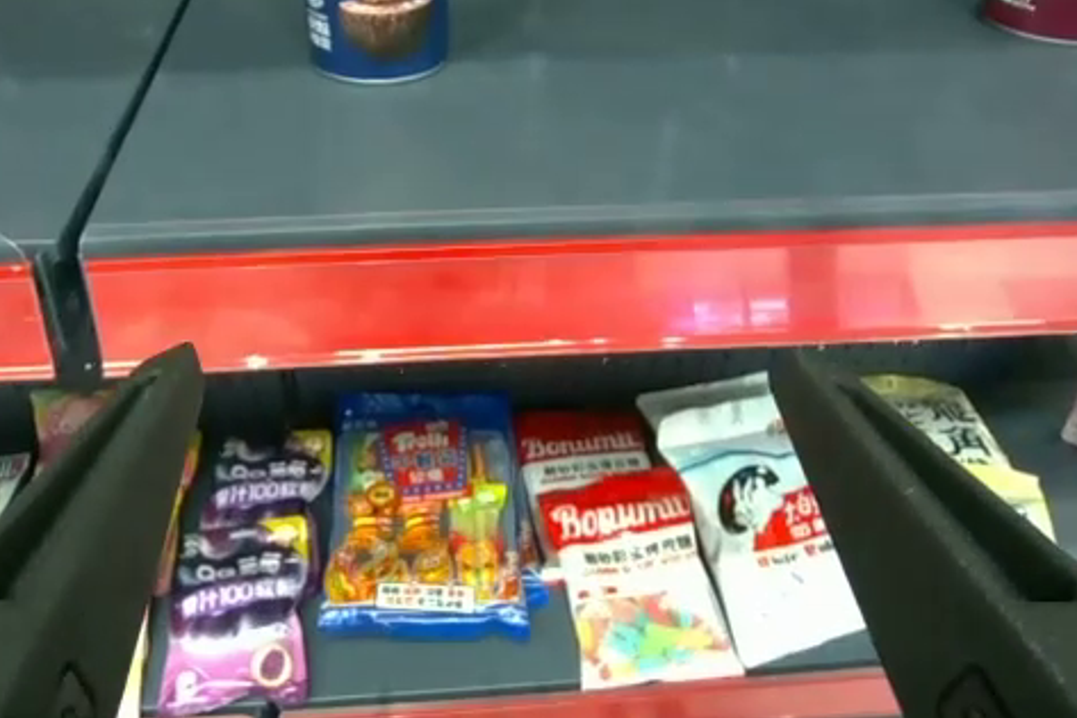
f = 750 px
<question>Does a 11 inches opening suffice to grasp the candy packets near <440, 520> across its width?</question>
<answer>yes</answer>
<question>What distance separates the candy packets near <440, 520> from the camera? Answer in inches. Round it.</question>
<answer>24 inches</answer>
